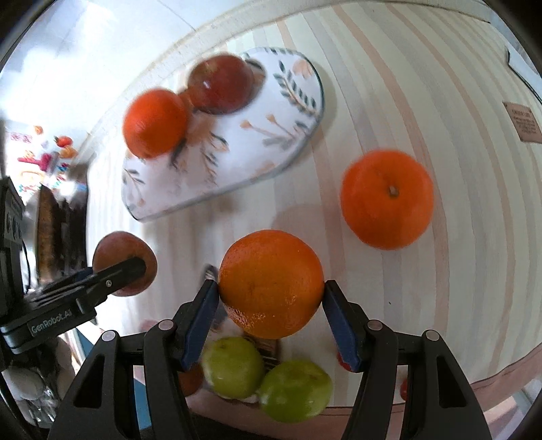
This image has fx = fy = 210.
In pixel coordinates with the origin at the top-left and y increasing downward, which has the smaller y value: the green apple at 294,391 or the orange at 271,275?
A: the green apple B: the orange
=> B: the orange
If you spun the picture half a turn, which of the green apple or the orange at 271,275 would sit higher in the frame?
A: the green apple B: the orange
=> A: the green apple
